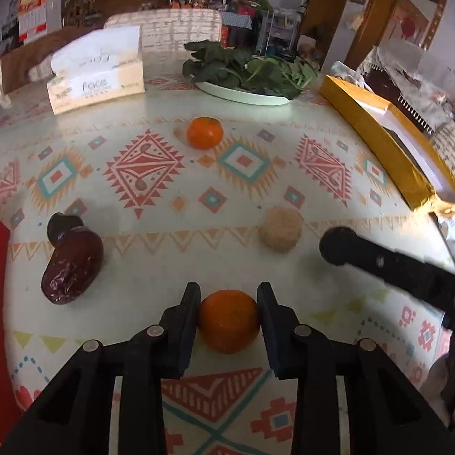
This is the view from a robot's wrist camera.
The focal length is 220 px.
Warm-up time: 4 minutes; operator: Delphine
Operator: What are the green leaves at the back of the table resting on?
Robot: The green leaves are resting on a pale plate.
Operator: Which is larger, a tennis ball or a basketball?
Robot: A basketball is larger than a tennis ball.
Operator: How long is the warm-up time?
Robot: 4 minutes
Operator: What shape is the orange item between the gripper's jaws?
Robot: It is round, like a ball.
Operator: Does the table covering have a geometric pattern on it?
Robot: Yes, it is decorated with geometric shapes.
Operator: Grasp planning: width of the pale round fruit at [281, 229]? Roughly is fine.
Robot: about 3 centimeters
